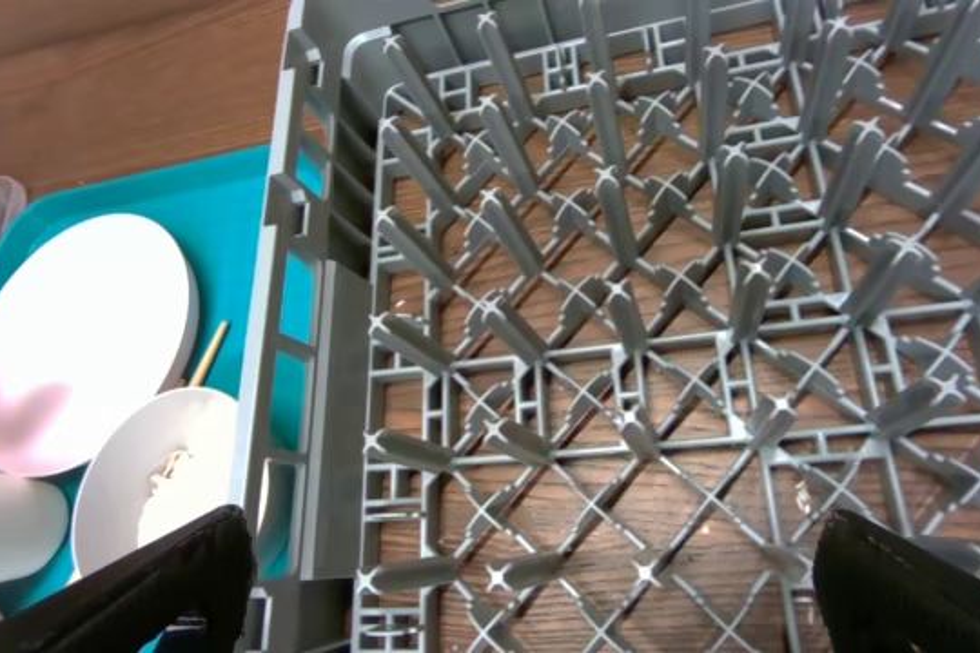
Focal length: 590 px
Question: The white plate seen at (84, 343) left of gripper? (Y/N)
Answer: Y

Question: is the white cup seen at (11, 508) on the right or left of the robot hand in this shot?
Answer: left

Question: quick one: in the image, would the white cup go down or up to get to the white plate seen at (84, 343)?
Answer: up

